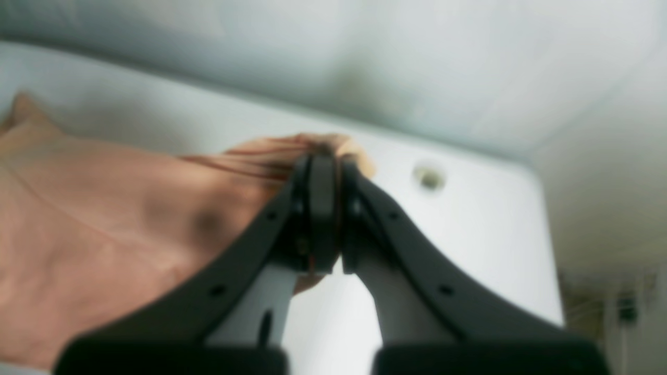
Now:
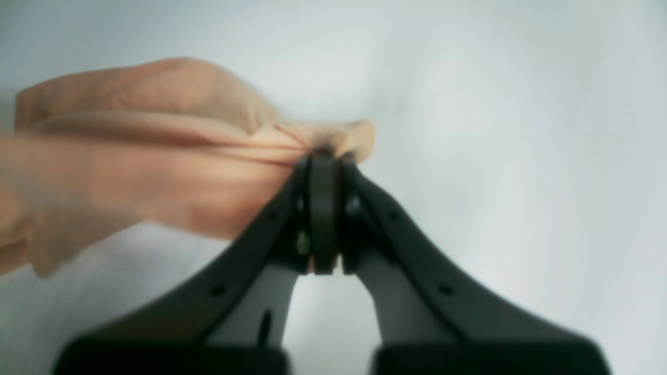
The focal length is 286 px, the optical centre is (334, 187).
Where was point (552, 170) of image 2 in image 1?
hidden
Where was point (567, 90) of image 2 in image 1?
hidden
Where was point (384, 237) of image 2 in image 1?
on the gripper
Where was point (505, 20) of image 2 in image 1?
hidden
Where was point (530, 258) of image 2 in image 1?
out of view
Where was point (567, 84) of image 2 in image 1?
hidden
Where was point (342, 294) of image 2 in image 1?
out of view
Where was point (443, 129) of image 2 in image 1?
[334, 318]
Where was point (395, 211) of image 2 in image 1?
on the gripper
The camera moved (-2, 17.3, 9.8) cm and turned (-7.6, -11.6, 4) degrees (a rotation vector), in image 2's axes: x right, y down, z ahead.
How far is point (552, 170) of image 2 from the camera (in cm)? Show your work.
Match in image 1: hidden, so can't triangulate
Estimated depth ≈ 26.5 cm
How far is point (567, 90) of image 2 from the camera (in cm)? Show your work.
Match in image 1: hidden, so can't triangulate
Estimated depth ≈ 28.0 cm
